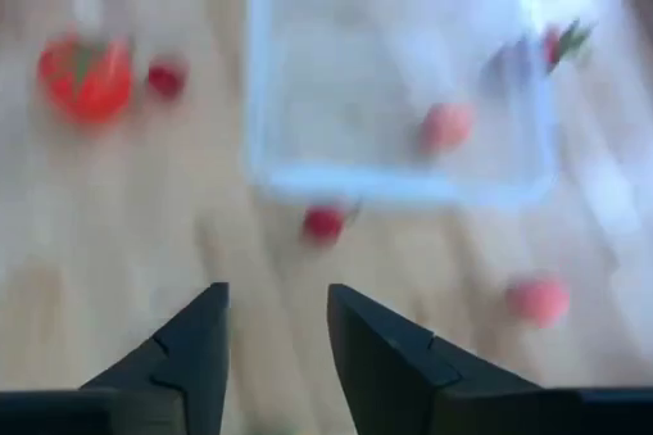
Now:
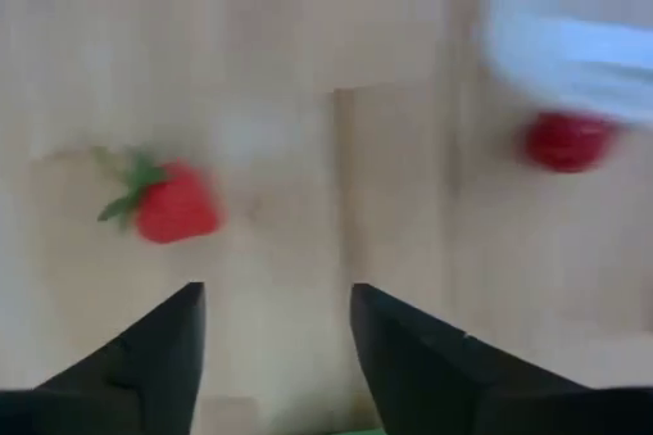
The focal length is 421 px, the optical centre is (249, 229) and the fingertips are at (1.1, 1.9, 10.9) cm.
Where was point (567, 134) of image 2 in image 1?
[319, 216]
